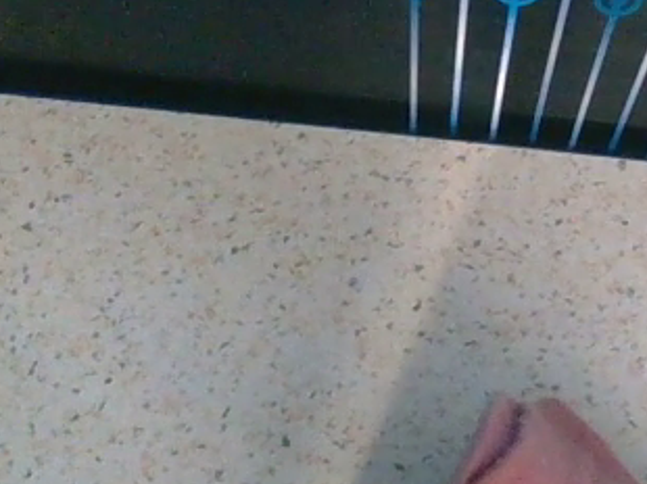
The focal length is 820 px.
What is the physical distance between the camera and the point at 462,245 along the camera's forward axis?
341 mm

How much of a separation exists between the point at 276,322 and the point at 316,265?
29 millimetres

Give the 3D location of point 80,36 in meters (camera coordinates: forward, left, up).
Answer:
(0.358, 0.100, 0.085)

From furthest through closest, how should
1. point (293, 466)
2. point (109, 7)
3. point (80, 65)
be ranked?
1. point (80, 65)
2. point (109, 7)
3. point (293, 466)

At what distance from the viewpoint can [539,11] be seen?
294 millimetres

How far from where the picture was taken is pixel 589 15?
0.955 ft

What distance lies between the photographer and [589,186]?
13.60 inches

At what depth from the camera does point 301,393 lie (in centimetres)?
32.2

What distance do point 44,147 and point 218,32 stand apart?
0.100m

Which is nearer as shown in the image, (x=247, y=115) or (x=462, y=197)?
(x=462, y=197)

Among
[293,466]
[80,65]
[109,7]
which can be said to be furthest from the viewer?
[80,65]

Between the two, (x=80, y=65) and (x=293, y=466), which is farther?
(x=80, y=65)

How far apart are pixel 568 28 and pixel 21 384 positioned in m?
0.253

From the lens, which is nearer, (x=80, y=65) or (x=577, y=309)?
(x=577, y=309)

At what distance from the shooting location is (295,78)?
14.05 inches

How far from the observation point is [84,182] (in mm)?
371

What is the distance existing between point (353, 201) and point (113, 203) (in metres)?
0.103

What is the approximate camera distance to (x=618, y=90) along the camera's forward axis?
0.324 m

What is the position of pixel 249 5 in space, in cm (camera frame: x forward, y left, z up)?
(32.0, 2.7, 9.0)

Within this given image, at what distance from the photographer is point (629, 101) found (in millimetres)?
327

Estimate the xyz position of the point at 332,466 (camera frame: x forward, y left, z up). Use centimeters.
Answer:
(30.9, -0.4, -8.5)

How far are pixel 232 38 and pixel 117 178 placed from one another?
0.082m

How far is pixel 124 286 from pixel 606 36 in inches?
8.53
